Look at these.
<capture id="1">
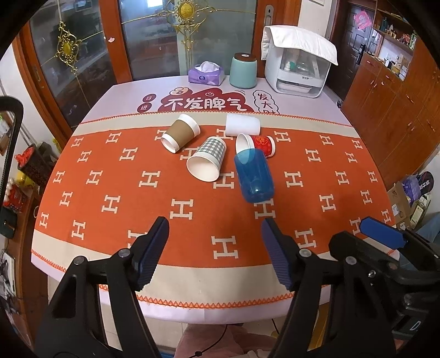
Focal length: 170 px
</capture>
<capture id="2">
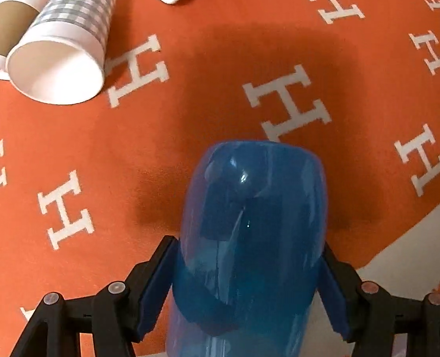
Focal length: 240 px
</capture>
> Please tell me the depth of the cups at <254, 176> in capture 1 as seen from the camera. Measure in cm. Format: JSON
{"value_cm": 34.0}
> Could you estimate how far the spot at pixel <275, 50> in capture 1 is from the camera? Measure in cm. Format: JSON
{"value_cm": 50.2}
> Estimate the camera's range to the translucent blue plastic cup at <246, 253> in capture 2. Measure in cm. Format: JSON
{"value_cm": 8.1}
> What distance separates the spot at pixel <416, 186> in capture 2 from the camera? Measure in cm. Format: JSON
{"value_cm": 13.7}
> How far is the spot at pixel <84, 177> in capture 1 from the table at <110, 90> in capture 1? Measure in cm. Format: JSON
{"value_cm": 55.5}
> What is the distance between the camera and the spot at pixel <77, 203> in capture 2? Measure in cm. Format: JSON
{"value_cm": 15.2}
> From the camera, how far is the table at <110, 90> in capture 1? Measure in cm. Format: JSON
{"value_cm": 67.5}
